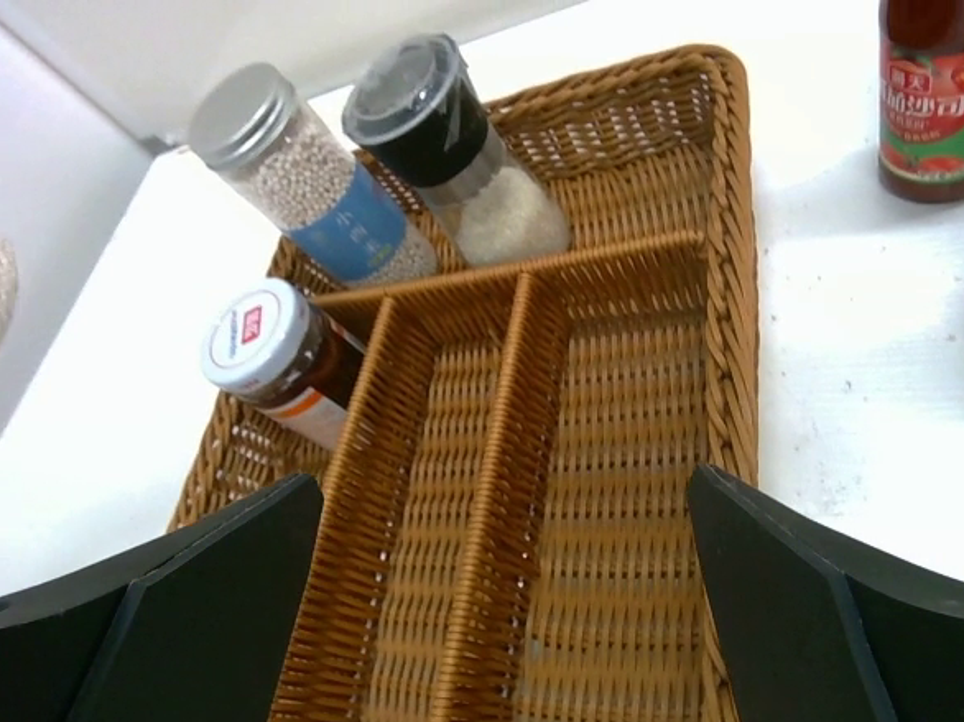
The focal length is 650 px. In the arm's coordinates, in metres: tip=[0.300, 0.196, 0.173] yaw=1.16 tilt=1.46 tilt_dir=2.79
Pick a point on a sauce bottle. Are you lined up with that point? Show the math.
Sauce bottle: pixel (954, 56)
Going straight down, the gripper lands at: (675, 621)
Error right in the picture ≈ 0.149 m
Error up in the picture ≈ 0.166 m
Picture right, in the arm's axes = (cos(yaw), sin(yaw)) = (cos(1.16), sin(1.16)) = (0.399, 0.917)
Picture up, in the arm's axes = (-sin(yaw), cos(yaw)) = (-0.917, 0.399)
Move = error right · picture right + error up · picture up = 0.149 · (0.399, 0.917) + 0.166 · (-0.917, 0.399) = (-0.093, 0.203) m
Target = tip + move = (0.300, 0.196) + (-0.093, 0.203) = (0.207, 0.399) m
Length of the move = √((-0.093)² + 0.203²) = 0.223 m
Lined up (within 0.02 m)? 0.223 ≥ 0.02, so no
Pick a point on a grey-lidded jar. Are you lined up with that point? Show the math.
Grey-lidded jar: pixel (255, 132)
Going straight down, the gripper lands at: (675, 621)
Error right in the picture ≈ -0.128 m
Error up in the picture ≈ 0.204 m
Picture right, in the arm's axes = (cos(yaw), sin(yaw)) = (cos(1.16), sin(1.16)) = (0.399, 0.917)
Picture up, in the arm's axes = (-sin(yaw), cos(yaw)) = (-0.917, 0.399)
Move = error right · picture right + error up · picture up = -0.128 · (0.399, 0.917) + 0.204 · (-0.917, 0.399) = (-0.238, -0.036) m
Target = tip + move = (0.300, 0.196) + (-0.238, -0.036) = (0.062, 0.160) m
Length of the move = √((-0.238)² + (-0.036)²) = 0.241 m
Lined up (within 0.02 m)? 0.241 ≥ 0.02, so no
